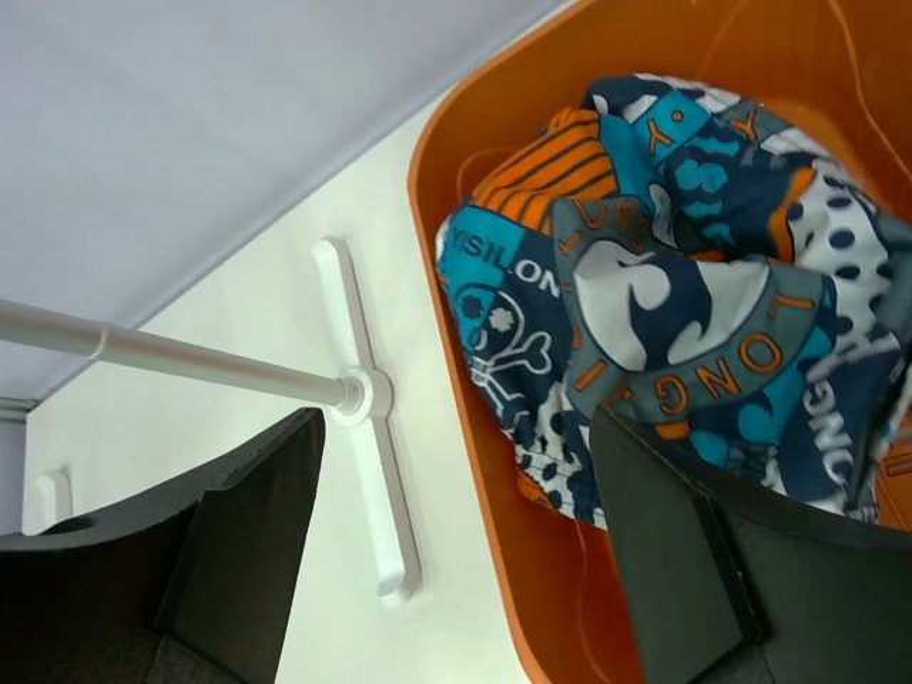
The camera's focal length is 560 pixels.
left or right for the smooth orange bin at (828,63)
right

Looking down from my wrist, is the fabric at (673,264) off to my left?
No.

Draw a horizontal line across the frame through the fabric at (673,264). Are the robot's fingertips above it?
No.

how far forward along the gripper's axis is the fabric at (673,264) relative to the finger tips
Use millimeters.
113

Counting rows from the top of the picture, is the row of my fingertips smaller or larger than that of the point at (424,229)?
Larger.

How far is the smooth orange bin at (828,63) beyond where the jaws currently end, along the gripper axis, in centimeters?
27.0

